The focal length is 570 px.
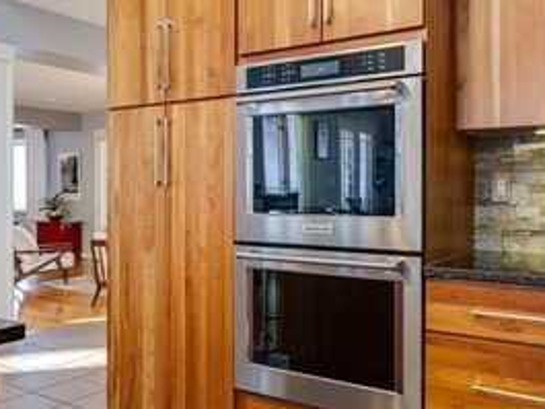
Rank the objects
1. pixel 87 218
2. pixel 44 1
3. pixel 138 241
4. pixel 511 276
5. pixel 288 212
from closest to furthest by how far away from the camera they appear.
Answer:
pixel 511 276 < pixel 288 212 < pixel 138 241 < pixel 44 1 < pixel 87 218

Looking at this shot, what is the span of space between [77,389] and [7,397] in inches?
14.4

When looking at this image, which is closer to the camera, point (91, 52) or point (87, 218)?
point (91, 52)

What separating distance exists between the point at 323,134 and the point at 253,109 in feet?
0.99

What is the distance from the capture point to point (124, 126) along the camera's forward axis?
8.26 feet

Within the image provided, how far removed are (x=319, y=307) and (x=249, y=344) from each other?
1.11 ft

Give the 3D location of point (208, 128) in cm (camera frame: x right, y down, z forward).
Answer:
(-25, -31, 227)

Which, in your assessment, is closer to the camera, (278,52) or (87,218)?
(278,52)

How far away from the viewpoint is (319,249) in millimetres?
1993

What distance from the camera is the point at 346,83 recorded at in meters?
1.91

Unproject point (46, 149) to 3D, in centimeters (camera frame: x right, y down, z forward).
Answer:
(-423, -105, 1064)

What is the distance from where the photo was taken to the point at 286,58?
2.06m

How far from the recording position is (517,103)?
1.91 metres

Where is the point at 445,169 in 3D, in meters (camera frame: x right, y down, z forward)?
(0.59, -0.12, 1.94)

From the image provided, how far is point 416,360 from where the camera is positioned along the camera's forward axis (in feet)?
5.95

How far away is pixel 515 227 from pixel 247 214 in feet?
3.35

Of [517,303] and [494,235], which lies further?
[494,235]

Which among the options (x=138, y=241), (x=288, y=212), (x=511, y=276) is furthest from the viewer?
(x=138, y=241)

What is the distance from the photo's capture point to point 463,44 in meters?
2.00

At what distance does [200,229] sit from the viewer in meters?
2.30

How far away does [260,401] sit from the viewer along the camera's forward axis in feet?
7.13

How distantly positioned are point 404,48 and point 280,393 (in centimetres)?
128

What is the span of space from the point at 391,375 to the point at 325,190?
0.65m
